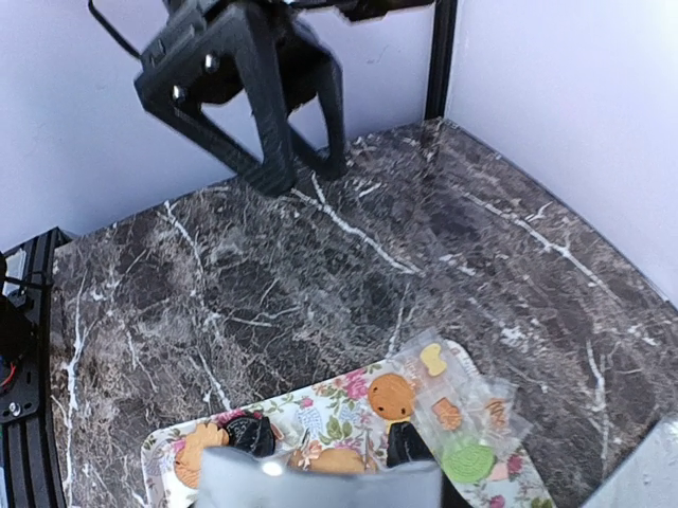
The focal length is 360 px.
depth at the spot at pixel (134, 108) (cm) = 42.1
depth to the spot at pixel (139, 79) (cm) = 13.9
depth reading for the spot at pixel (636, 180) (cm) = 35.8
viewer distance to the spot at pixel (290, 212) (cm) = 46.0
